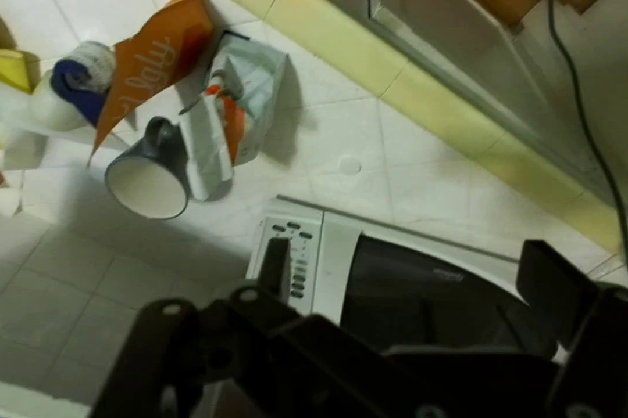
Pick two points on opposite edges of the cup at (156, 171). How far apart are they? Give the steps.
Real size ≈ 8.4 cm
Opposite edges: (130, 147), (187, 200)
Apparent size = √((187 − 130)² + (200 − 147)²) = 78 px
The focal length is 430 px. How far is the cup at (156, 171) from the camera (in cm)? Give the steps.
Depth = focal length × real size ÷ apparent size = 430 × 8.4 ÷ 78 = 46.3 cm
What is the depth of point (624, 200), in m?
0.648
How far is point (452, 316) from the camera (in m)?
0.619
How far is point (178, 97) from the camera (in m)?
0.522
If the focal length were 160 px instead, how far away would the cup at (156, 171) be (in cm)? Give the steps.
Depth = focal length × real size ÷ apparent size = 160 × 8.4 ÷ 78 = 17.2 cm
